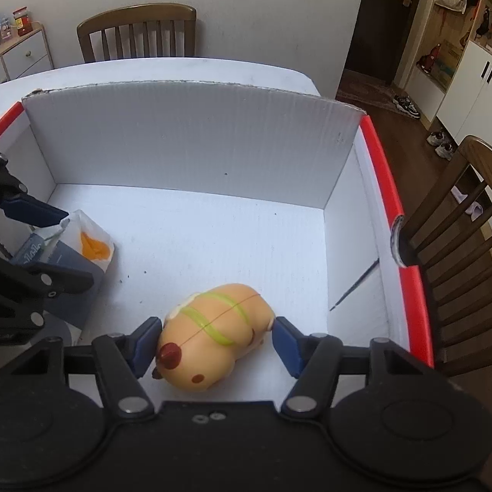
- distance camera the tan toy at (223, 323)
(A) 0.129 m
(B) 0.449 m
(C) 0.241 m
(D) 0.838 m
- A
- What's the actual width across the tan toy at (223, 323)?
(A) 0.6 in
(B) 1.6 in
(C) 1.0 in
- B
